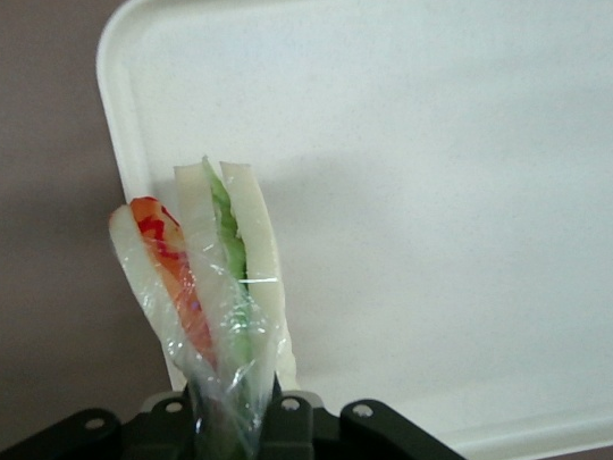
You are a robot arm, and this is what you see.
From the viewpoint of this photo, the sandwich at x=209, y=278 is 13.2 centimeters away.
Of point x=56, y=426 and the tray at x=443, y=175, the one in front from the camera's view is point x=56, y=426.
The z-distance from the camera to point x=32, y=106 is 20.0 centimeters.
The range from the camera to point x=538, y=86 is 21.9 centimeters.
The vector from the tray at x=443, y=175 to the sandwich at x=209, y=278 has a length of 14.1 centimeters.
Out of point x=321, y=383 and point x=270, y=76, closest to the camera is point x=270, y=76.
